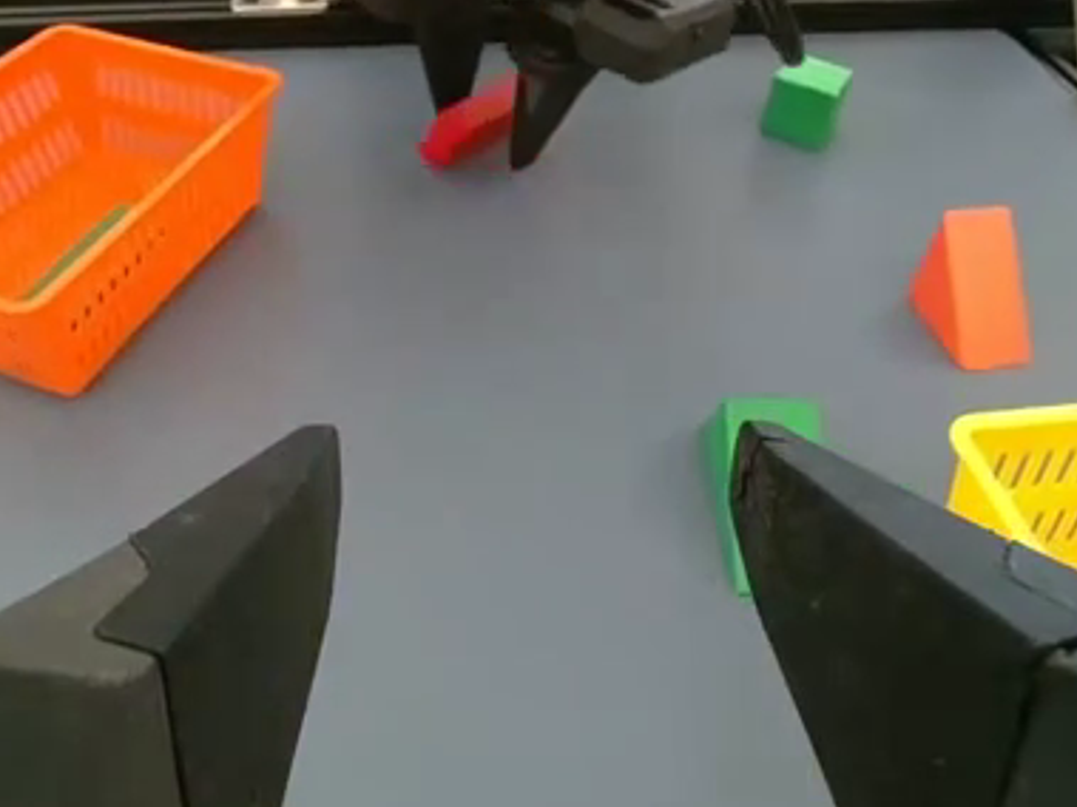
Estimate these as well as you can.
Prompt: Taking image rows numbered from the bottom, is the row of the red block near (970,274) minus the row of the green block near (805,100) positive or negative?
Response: negative

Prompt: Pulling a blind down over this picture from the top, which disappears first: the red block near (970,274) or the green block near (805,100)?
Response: the green block

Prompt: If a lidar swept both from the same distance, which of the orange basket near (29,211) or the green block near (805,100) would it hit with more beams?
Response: the orange basket

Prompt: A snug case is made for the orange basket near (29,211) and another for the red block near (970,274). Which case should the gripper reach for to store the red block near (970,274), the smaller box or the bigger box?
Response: the smaller box

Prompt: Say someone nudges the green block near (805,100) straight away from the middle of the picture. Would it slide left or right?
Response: right

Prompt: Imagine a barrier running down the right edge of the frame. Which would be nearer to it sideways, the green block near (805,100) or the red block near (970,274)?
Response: the red block

